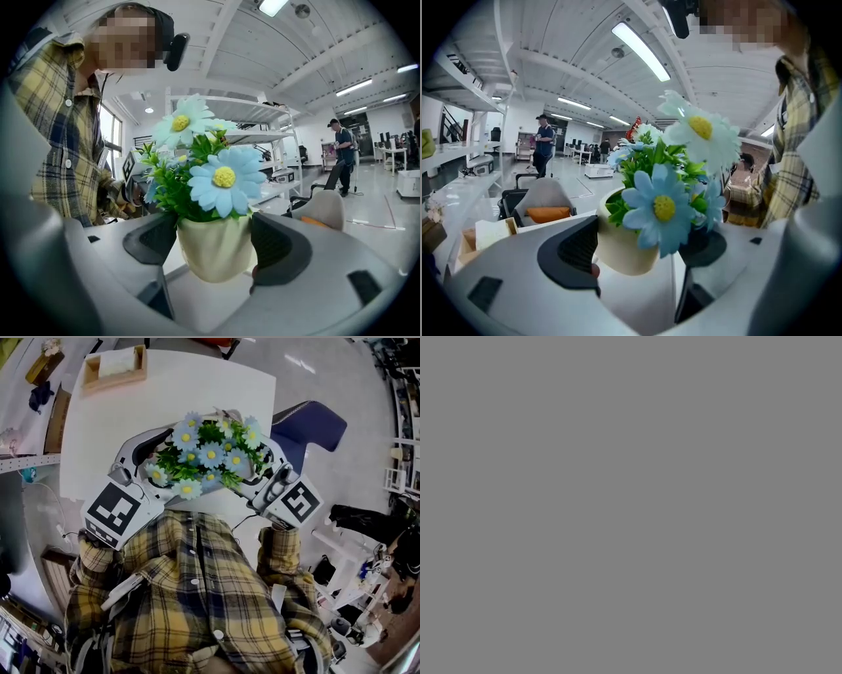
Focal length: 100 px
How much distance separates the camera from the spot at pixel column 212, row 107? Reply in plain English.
914 mm or so.
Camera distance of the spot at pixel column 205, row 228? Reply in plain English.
Looks like 66 mm.
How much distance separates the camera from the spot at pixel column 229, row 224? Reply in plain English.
That's 69 mm.
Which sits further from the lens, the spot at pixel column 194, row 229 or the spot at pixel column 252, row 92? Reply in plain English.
That's the spot at pixel column 252, row 92.
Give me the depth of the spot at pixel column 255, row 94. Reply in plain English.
About 1456 mm.
